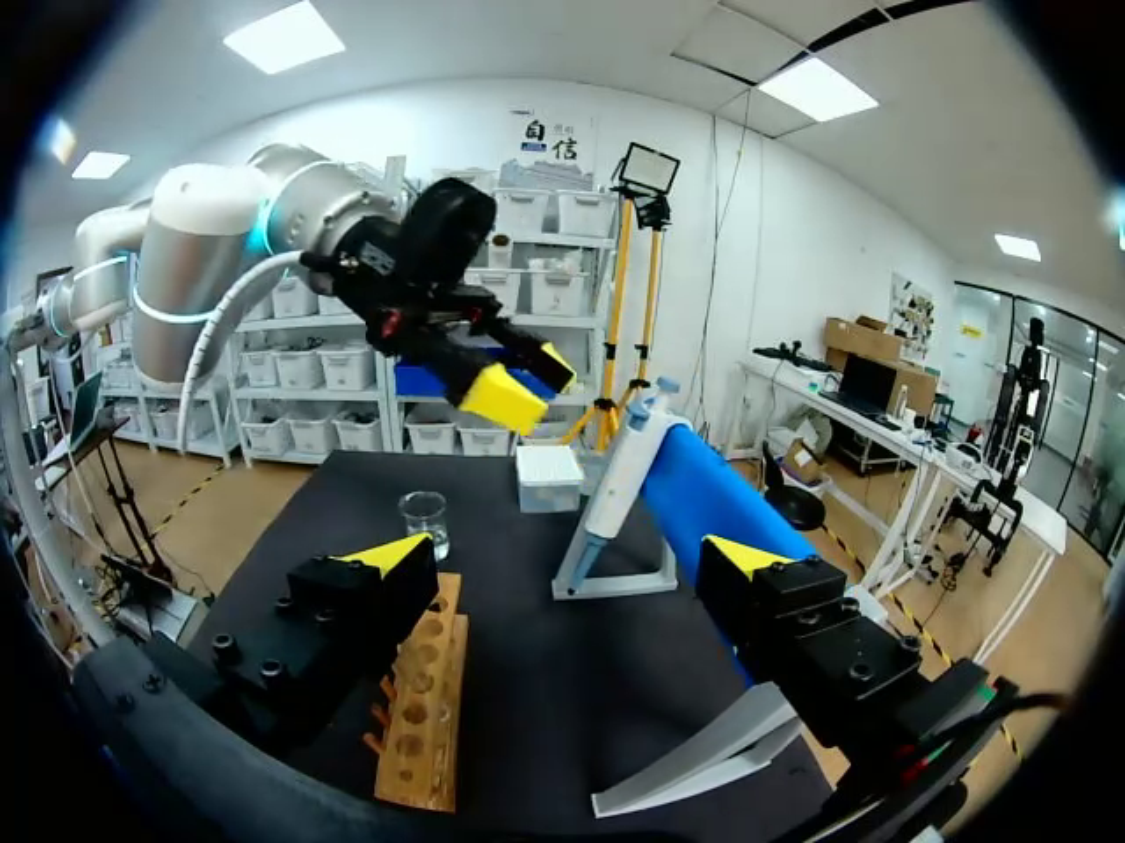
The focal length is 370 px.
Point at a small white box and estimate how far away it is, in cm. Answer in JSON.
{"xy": [547, 475], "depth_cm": 60.2}
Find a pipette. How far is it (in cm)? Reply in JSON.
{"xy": [614, 475], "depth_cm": 29.0}
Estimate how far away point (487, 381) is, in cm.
17.6
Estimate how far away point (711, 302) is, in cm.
246.8
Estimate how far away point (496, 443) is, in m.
2.044
